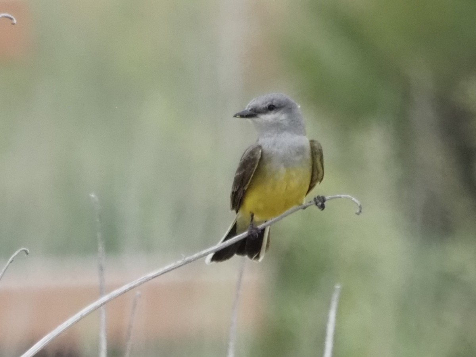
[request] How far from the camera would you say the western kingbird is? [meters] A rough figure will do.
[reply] 1.10
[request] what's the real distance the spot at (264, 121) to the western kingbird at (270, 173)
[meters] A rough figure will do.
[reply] 0.06
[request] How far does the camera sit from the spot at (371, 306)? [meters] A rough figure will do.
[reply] 1.49
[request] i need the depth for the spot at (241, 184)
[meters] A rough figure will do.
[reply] 1.10
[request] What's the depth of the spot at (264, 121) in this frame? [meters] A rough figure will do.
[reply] 1.12
